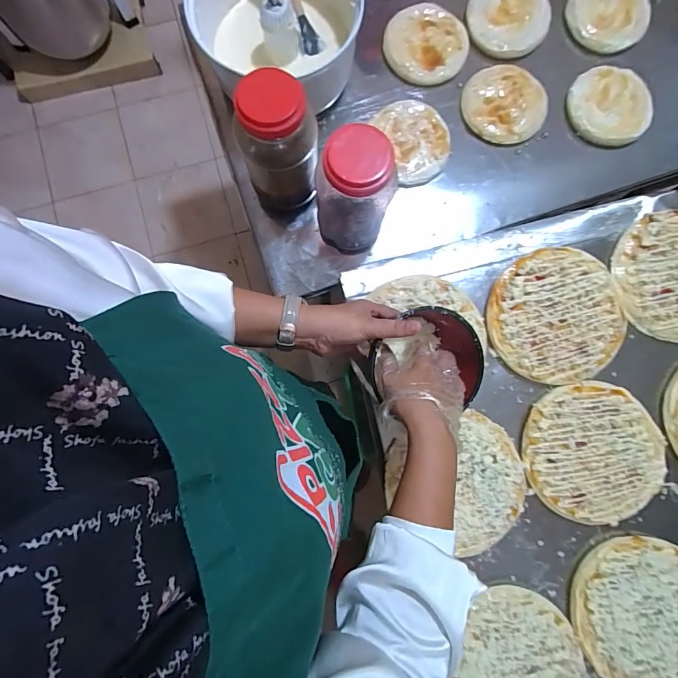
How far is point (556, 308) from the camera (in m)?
0.590
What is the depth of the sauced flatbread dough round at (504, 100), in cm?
72.8
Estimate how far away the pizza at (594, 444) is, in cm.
59.0
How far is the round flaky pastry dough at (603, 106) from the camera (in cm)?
73.9
